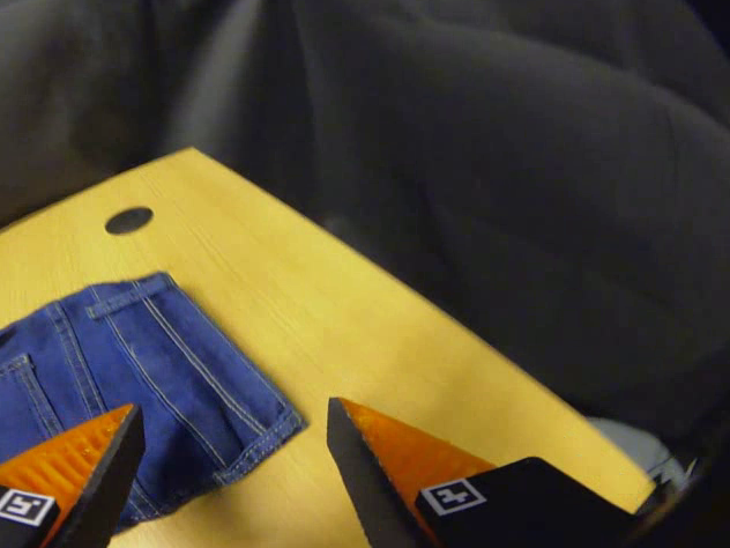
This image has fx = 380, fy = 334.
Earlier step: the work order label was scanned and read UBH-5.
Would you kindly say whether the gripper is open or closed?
It is open.
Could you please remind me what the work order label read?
UBH-5
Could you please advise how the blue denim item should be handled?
Please pinch an edge or corner of the fabric gently and lift it slowly so that it doesn't bunch up.
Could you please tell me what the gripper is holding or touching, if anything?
The gripper doesn't appear to be holding anything.
quick q: the surface at (225, 241) under 10 cm from the cam?
no
